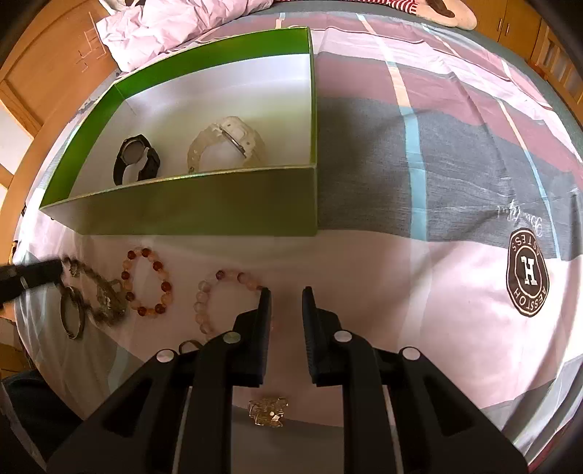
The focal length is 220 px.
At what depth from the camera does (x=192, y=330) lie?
5.38 inches

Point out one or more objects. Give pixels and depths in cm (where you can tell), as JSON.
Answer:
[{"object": "crumpled pink blanket", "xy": [175, 26]}, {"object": "metal bangle", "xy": [72, 314]}, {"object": "green box", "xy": [204, 204], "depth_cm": 11.4}, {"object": "black watch", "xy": [135, 161], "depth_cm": 20.3}, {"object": "white watch", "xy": [227, 144]}, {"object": "gold brooch", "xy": [267, 411], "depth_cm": 10.1}]

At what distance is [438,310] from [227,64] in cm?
31.3

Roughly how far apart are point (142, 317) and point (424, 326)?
207 mm

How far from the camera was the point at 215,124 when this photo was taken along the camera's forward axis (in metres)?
0.160

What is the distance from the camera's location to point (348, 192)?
0.157m

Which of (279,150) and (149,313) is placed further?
(279,150)

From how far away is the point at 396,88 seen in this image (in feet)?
0.656

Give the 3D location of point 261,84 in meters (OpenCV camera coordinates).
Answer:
(-0.032, -0.184, 0.223)

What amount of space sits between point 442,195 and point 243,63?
24.7 cm

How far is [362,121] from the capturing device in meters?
0.182

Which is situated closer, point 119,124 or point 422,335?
point 422,335

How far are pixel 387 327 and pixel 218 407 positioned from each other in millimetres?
112

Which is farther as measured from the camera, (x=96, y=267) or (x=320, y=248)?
(x=96, y=267)

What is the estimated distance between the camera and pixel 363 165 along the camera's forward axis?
16.4cm

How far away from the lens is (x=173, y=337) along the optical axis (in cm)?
13.6

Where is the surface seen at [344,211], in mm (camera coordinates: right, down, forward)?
(39, -18, 152)

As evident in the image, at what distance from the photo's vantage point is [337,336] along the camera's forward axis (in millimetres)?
77
